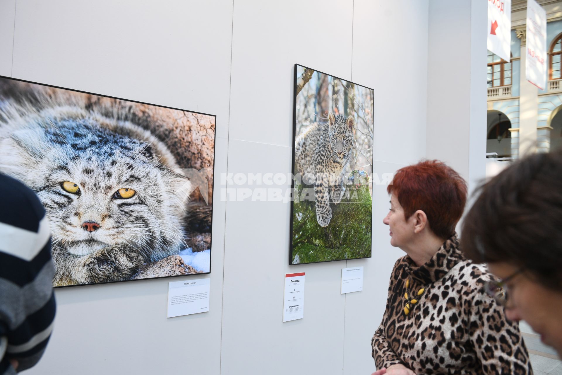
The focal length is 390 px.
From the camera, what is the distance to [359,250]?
377 centimetres

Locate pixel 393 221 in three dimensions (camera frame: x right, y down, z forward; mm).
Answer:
(551, 165, 1902)

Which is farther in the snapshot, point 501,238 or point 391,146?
point 391,146

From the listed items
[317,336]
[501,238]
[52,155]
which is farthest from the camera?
[317,336]

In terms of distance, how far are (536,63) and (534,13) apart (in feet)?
2.99

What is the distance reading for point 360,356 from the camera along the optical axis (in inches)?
149

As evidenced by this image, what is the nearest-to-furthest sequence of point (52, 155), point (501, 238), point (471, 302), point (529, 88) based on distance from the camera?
point (501, 238)
point (471, 302)
point (52, 155)
point (529, 88)

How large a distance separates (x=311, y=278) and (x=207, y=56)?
1.99 m

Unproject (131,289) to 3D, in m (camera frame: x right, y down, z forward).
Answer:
(-0.92, 0.62, 2.38)

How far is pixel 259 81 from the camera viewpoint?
307 cm

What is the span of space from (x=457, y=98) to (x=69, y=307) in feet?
14.3

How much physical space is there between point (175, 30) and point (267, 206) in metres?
1.44

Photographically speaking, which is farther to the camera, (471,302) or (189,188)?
(189,188)

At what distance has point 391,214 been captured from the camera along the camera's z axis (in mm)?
1944

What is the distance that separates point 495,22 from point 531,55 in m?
2.23

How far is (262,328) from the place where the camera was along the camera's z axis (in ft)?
10.0

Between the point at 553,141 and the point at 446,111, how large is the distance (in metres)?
4.17

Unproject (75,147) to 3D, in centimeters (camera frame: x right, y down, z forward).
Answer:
(-114, -22, 216)

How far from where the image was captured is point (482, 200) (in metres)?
0.72

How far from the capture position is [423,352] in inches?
62.7

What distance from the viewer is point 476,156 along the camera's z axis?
14.9 ft

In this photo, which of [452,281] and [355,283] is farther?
[355,283]

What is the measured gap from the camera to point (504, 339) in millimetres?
1382
